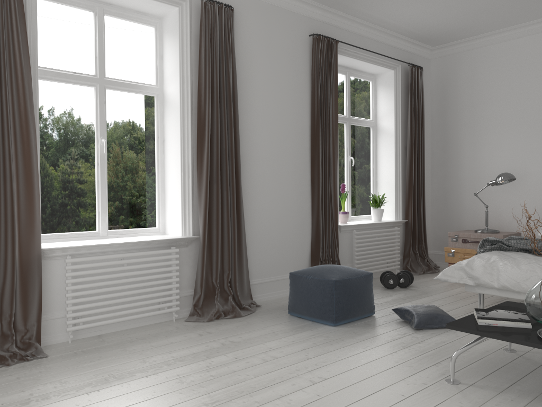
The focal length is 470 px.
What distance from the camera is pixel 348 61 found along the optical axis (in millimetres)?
5603

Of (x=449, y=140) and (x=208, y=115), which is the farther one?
(x=449, y=140)

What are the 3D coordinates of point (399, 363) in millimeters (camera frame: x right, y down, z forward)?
(772, 963, 2824)

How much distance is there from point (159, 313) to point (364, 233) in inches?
111

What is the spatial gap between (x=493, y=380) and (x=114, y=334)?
2.55 metres

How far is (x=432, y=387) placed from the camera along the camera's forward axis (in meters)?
2.47

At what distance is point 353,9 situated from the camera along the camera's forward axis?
5.11 m

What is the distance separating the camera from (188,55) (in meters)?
3.99

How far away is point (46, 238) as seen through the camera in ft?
11.7

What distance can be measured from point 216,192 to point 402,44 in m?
3.58

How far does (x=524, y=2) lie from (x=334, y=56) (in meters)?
2.06

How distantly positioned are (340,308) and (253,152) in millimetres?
1701

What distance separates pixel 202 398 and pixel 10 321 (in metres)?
1.45

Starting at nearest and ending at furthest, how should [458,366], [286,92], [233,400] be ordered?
[233,400] → [458,366] → [286,92]

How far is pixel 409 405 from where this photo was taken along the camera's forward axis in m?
2.26

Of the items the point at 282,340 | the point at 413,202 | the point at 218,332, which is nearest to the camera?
the point at 282,340

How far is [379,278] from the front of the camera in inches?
224

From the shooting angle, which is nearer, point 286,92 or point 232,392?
point 232,392

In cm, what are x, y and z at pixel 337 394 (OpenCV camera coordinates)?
(34, 97, 240)

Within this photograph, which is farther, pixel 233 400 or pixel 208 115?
pixel 208 115

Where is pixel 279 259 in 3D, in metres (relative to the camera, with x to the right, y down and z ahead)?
(0.09, 0.56, 4.70)

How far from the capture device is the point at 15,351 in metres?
2.91

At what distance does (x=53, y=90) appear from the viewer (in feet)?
11.9
